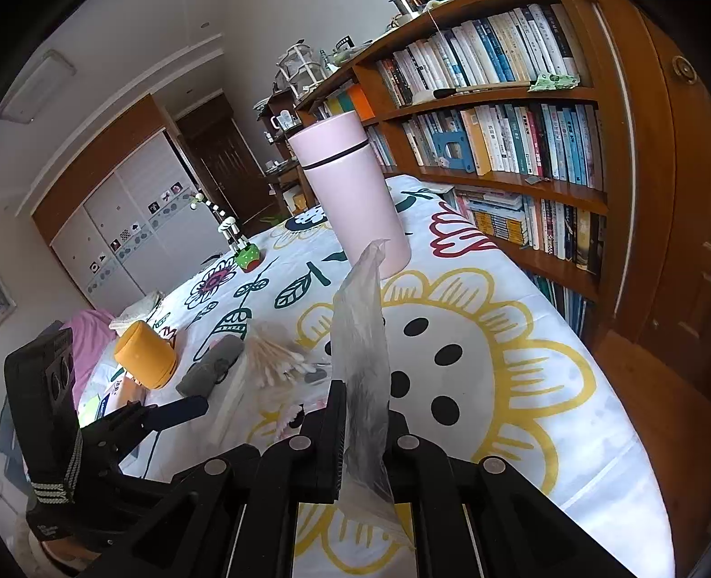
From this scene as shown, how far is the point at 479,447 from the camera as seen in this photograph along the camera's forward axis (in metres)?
0.120

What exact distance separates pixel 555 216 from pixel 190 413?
879 mm

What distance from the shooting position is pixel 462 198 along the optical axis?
0.913 meters

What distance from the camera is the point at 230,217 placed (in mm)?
414

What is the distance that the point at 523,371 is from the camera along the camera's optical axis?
0.466ft

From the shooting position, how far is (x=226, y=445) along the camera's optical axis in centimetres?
18.6

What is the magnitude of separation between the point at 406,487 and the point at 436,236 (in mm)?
272

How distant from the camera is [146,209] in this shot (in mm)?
2696

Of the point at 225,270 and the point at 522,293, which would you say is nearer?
the point at 522,293

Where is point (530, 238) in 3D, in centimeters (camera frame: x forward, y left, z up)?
(75.4, -55.5, 17.3)

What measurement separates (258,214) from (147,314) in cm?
326.3

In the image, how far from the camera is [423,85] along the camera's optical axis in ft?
2.344

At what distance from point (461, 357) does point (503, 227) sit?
828 millimetres

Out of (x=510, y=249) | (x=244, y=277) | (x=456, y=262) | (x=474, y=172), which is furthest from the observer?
(x=510, y=249)

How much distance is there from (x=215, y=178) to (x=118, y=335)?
3.838 metres

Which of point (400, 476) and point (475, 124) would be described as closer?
point (400, 476)

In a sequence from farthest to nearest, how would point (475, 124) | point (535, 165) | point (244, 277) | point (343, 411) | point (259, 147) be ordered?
point (259, 147) > point (475, 124) > point (535, 165) > point (244, 277) > point (343, 411)

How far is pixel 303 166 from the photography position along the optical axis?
8.63 inches

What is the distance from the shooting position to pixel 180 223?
2980mm

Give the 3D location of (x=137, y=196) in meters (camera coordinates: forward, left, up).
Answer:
(2.570, 2.732, 1.252)

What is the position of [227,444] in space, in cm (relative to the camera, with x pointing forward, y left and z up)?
(18.6, 10.7, -12.6)

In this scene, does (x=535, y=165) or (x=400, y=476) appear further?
(x=535, y=165)

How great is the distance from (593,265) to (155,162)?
401.4cm
